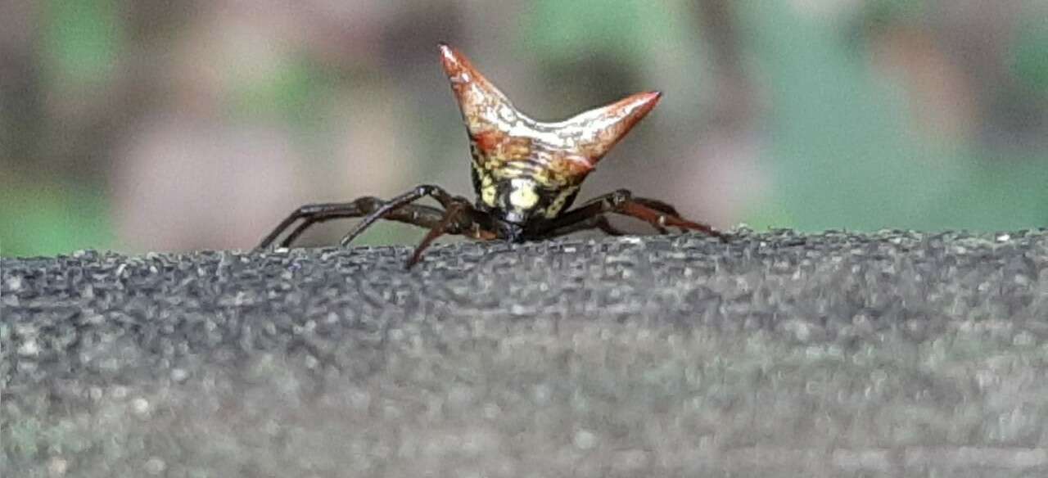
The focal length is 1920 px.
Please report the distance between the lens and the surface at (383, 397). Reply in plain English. That's 4.3 centimetres.
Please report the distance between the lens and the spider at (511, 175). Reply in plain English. That's 6.1 centimetres.
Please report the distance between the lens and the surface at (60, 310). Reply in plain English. That's 4.5 centimetres.
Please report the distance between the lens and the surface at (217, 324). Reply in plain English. That's 4.4 centimetres.
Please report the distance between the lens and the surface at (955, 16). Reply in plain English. That's 7.4 centimetres.
